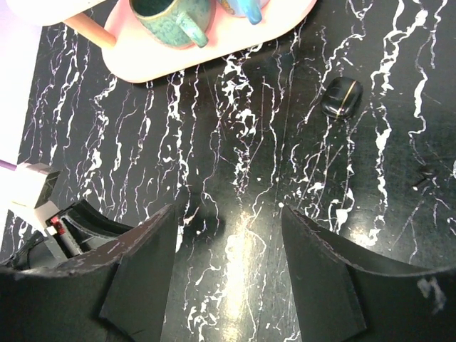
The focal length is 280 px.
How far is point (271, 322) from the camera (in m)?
0.378
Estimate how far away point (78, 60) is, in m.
0.580
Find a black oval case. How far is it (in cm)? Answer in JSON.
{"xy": [342, 96], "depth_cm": 35.6}
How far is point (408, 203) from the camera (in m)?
0.334
